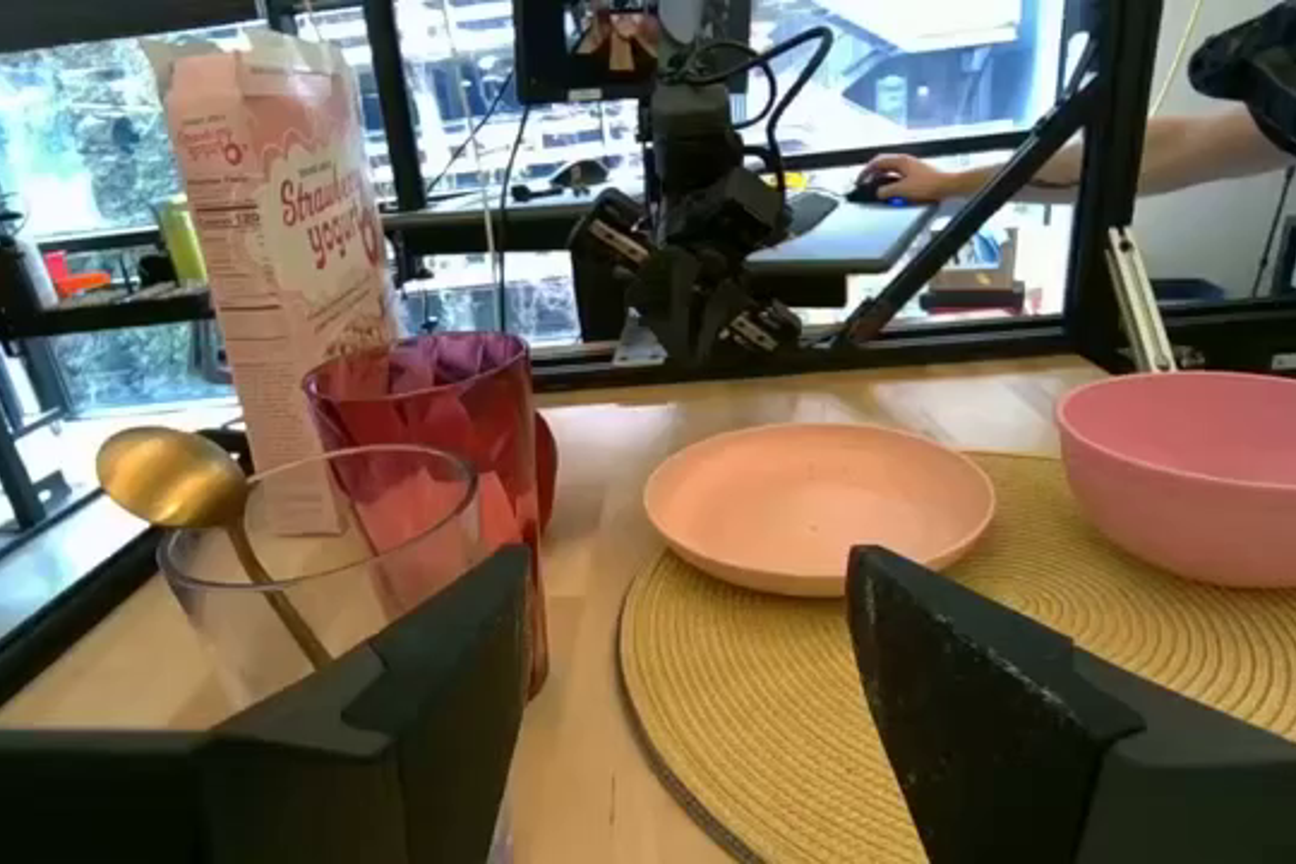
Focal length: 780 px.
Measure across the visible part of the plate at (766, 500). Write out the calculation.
Real size ≈ 18.6 cm
Edge pixels: (646, 511), (994, 511)
Size in the image = 994 - 646 = 348 px
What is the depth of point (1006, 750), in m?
0.069
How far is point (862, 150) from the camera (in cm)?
339.0
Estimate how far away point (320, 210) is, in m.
0.498
